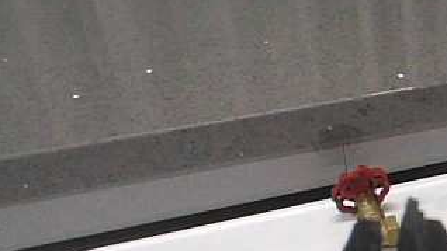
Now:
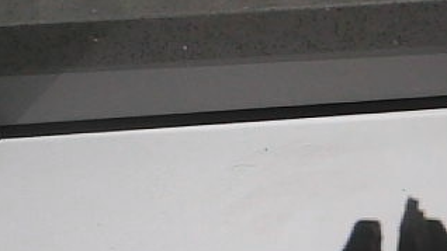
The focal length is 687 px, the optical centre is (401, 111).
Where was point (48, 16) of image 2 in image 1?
out of view
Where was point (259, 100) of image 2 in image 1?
[109, 224]
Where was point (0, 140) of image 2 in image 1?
out of view
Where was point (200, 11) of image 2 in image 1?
[38, 150]
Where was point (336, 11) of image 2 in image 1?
[180, 134]
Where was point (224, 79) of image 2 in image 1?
[70, 210]
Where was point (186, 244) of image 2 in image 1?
out of view
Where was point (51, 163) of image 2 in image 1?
out of view
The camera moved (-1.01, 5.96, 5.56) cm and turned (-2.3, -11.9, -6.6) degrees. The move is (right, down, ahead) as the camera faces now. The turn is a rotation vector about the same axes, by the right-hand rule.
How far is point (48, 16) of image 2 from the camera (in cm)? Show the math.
In image 1: out of view, so can't triangulate
Depth by eye ~ 55.6 cm
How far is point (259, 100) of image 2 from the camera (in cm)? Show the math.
In image 1: (109, 224)
Lens distortion: small
Corrected for the turn = (109, 224) rotated by (2.3, 11.9, 6.6) degrees = (258, 166)
Parallax in y = 166 - 100 = 66 px
Pixels from centre = 166 - 111 = 55 px
Depth = (focal length * move down - pixels from centre * move ahead) / parallax = (687 * 5.96 - 55 * 5.56) / 66 = (4094.52 - 305.8) / 66 = 3788.72 / 66 = 57.4 cm
